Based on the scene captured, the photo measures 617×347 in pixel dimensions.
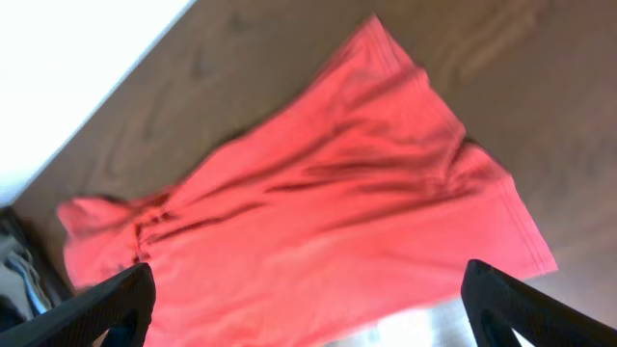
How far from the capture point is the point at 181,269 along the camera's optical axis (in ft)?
1.695

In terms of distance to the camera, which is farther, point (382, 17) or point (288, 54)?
point (288, 54)

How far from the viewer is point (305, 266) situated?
1.492 feet

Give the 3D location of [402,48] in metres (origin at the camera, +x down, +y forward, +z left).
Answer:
(-0.158, 0.399, -0.124)

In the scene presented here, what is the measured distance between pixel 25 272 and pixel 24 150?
0.217m

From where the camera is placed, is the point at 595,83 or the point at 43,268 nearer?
the point at 595,83

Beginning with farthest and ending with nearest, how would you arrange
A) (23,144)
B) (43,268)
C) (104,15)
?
(43,268), (23,144), (104,15)

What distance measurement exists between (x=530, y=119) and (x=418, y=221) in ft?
0.580

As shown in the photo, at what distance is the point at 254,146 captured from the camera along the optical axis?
1.523 feet

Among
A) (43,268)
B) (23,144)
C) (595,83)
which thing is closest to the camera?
(595,83)

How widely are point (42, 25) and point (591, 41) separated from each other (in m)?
0.616

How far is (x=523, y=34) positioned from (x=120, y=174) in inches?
24.50

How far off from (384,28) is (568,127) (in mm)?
245

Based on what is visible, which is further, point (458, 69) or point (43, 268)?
point (43, 268)

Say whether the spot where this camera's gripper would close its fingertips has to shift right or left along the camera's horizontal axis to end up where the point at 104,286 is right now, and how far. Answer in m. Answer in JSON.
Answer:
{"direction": "left", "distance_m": 0.048}

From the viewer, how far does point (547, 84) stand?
1.169 ft

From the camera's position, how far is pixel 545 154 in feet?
1.184

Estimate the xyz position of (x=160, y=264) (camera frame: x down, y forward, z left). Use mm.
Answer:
(157, 529, 247)

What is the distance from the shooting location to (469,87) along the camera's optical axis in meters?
0.380

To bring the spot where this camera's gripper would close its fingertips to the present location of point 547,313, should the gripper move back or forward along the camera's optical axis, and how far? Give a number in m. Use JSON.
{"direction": "back", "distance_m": 0.031}

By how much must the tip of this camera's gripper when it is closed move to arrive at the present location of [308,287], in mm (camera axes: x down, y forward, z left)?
(133, 360, -4)

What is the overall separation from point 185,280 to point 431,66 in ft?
1.605

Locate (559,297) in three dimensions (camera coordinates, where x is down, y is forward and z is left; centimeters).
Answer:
(14.8, 36.6, -30.0)

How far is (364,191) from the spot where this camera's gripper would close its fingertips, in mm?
339

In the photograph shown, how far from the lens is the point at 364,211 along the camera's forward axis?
1.393ft

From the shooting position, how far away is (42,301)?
54.4 cm

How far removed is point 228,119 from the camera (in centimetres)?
47.6
